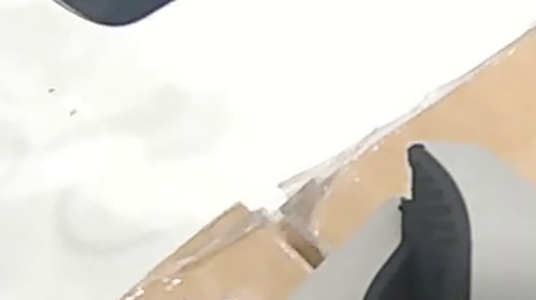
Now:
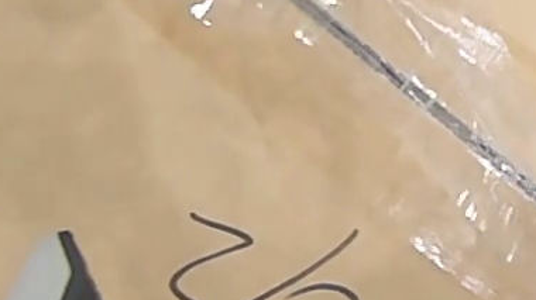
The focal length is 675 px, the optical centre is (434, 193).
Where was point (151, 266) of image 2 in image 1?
out of view
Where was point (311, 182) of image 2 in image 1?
out of view
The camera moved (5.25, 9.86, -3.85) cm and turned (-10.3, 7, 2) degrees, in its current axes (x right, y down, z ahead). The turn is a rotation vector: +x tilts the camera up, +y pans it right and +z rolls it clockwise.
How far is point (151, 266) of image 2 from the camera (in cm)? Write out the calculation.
Match in image 1: out of view, so can't triangulate
Depth by eye ~ 15.6 cm
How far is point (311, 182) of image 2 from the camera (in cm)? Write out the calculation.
Match in image 1: out of view, so can't triangulate
Depth by eye ~ 16.9 cm
